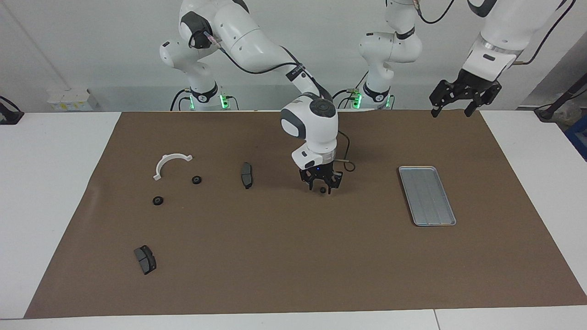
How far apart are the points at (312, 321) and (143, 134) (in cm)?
94.5
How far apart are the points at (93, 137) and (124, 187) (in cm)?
30.9
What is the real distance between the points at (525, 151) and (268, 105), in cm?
149.2
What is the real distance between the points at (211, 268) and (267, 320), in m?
0.220
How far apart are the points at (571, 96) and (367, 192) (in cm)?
97.9
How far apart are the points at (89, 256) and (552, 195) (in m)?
1.580
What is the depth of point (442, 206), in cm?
97.8
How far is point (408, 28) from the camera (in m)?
1.058
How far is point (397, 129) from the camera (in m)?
1.182
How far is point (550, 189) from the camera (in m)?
1.043
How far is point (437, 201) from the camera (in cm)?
98.7
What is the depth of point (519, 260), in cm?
88.2
